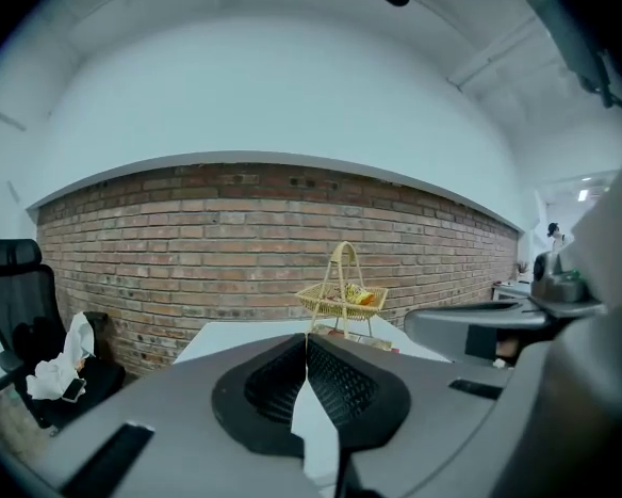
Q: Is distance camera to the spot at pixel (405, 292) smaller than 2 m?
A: Yes
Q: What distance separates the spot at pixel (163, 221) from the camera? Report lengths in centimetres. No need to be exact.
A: 55
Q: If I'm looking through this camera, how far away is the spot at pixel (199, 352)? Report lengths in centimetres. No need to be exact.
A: 39
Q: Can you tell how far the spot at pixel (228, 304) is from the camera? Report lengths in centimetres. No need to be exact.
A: 62
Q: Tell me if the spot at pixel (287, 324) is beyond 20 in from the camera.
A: Yes
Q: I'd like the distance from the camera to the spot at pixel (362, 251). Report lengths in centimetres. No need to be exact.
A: 76
